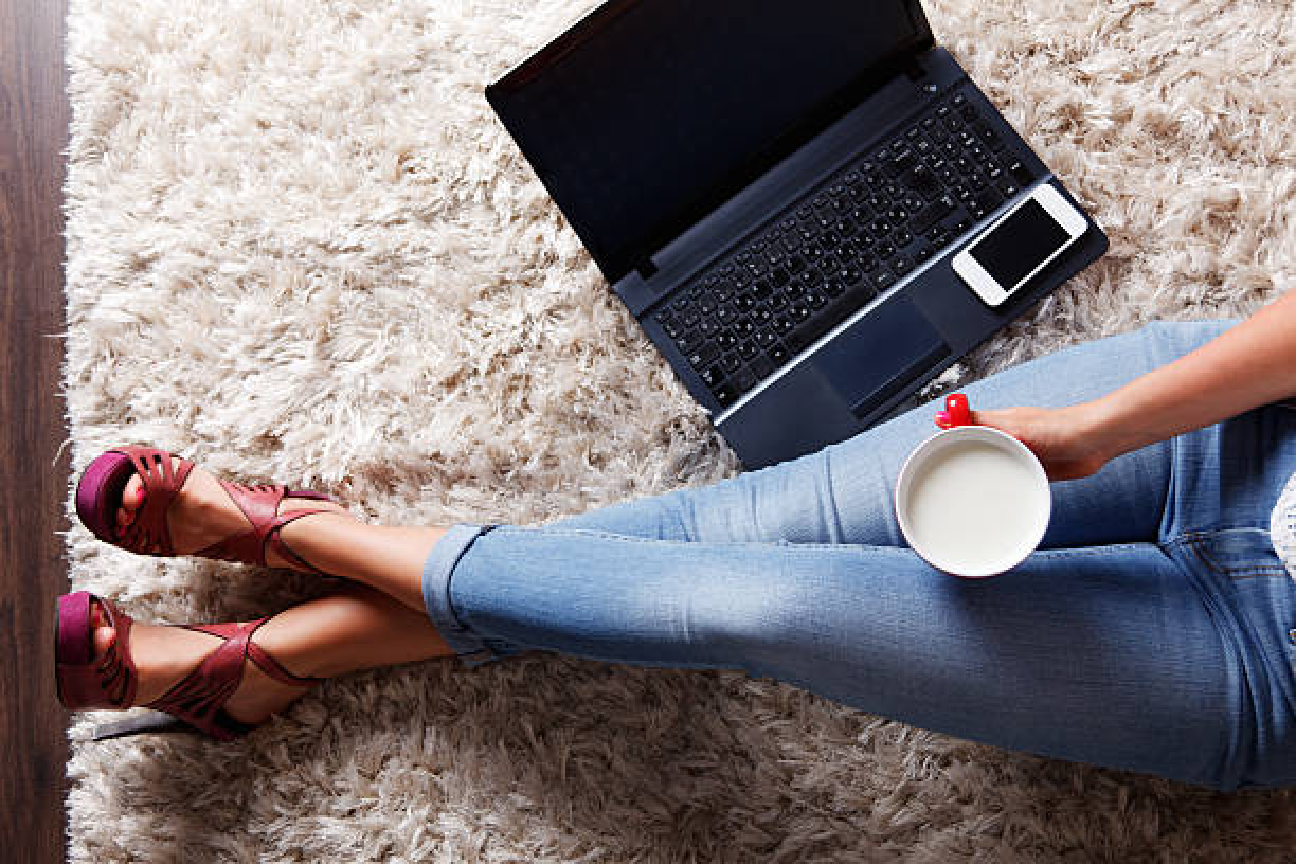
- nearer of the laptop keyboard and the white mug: The white mug.
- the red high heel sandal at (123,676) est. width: 9.9 centimetres.
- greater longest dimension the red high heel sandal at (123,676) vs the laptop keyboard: The laptop keyboard.
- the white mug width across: 10.4 centimetres.
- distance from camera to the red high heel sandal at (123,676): 111.1 centimetres.
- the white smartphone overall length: 11.5 centimetres.
